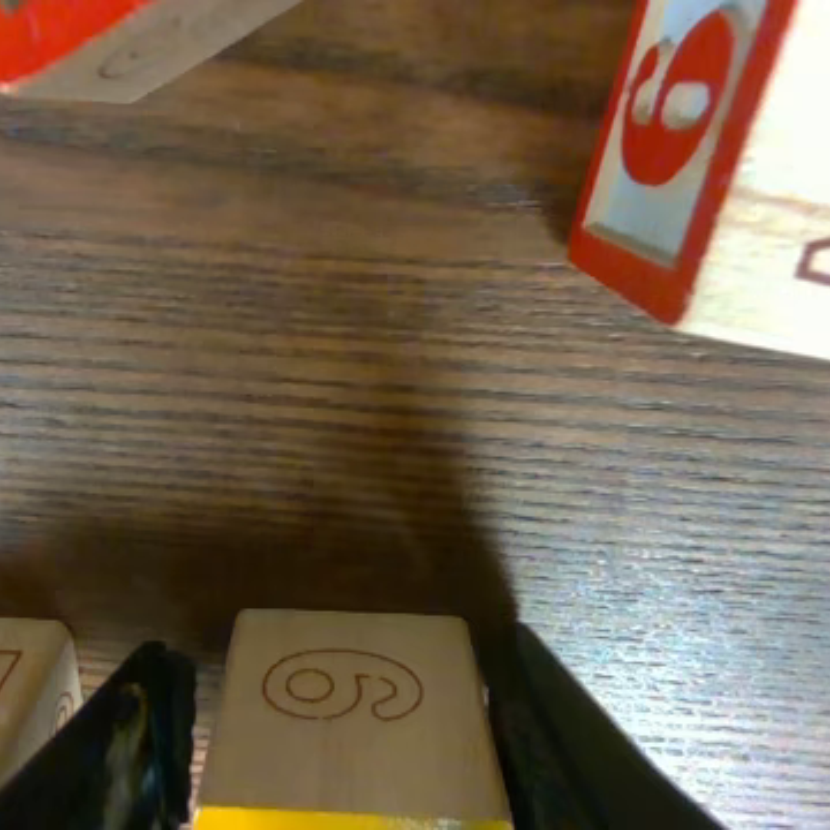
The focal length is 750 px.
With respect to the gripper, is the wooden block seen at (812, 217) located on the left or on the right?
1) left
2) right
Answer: 2) right
